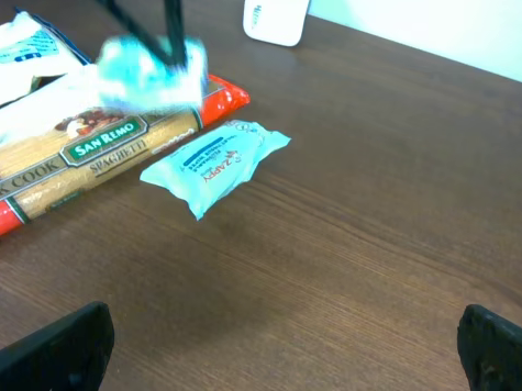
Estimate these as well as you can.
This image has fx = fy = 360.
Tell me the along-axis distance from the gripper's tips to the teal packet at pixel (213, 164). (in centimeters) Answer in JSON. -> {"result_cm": 23.4}
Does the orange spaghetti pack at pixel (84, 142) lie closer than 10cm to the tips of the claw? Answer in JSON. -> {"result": false}
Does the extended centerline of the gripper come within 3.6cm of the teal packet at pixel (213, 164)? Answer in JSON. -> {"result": false}
